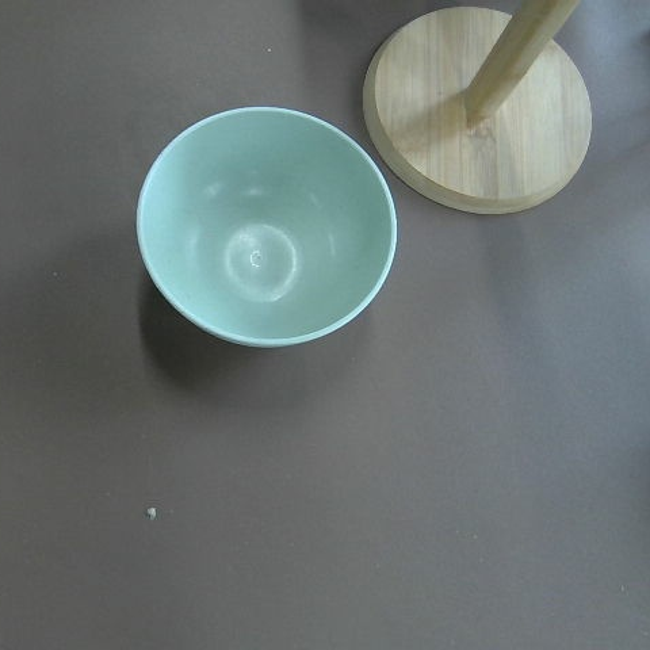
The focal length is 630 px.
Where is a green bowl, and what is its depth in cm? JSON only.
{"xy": [268, 215], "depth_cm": 36.7}
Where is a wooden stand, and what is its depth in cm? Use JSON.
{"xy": [478, 111], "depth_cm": 39.2}
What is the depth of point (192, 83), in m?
0.408
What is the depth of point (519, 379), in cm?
36.4
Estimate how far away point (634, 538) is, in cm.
34.3
